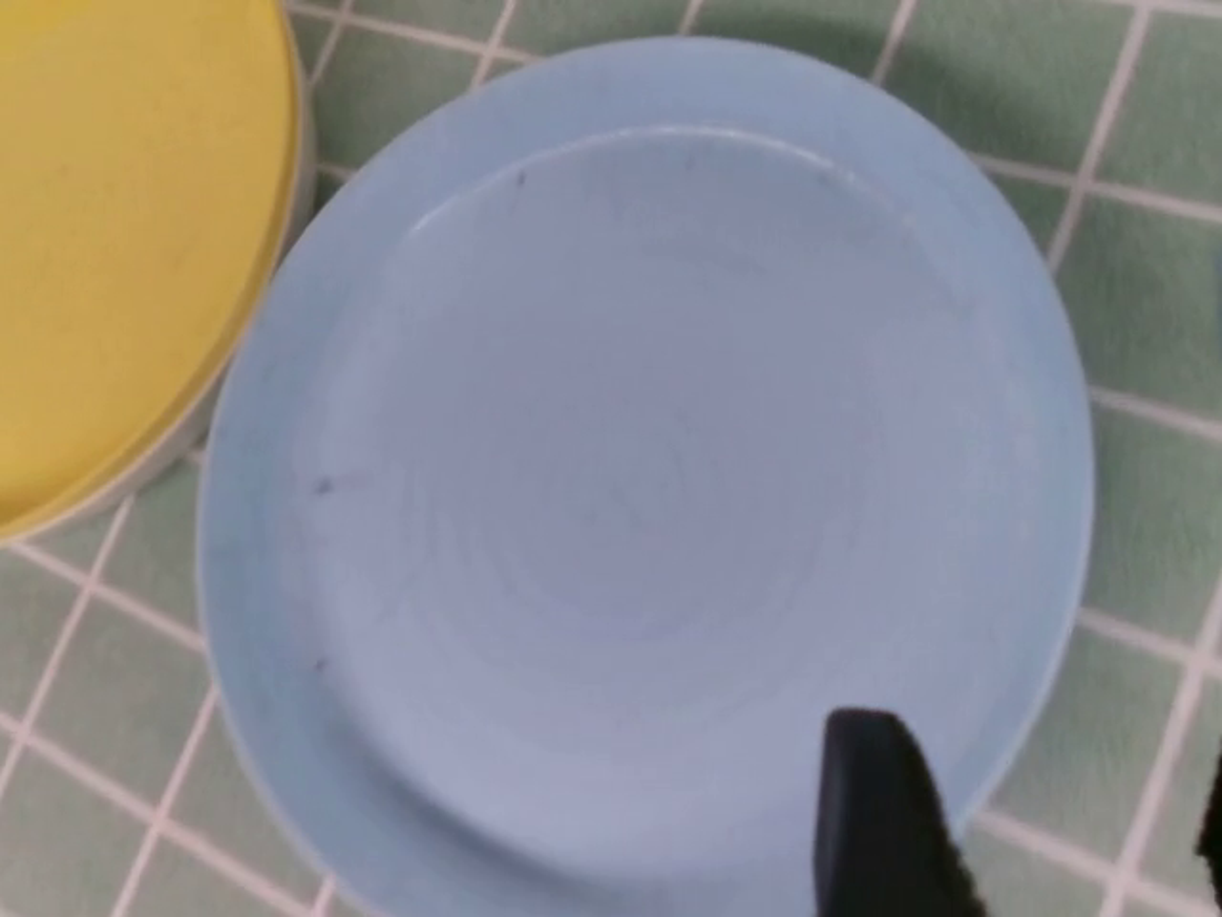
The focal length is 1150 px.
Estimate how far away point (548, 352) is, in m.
0.272
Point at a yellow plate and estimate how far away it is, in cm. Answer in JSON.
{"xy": [149, 113], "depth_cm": 33.2}
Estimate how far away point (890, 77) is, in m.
0.262
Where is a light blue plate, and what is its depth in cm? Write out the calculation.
Location: (652, 434)
Opposite edges: (207, 478), (1091, 478)
Span in the image = 1091 - 207 = 884 px
Physical span ≈ 19.4 cm
Distance from the camera = focal length × physical span / span in the image = 1150 × 19.4 / 884 = 25.2 cm
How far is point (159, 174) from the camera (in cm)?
32.6
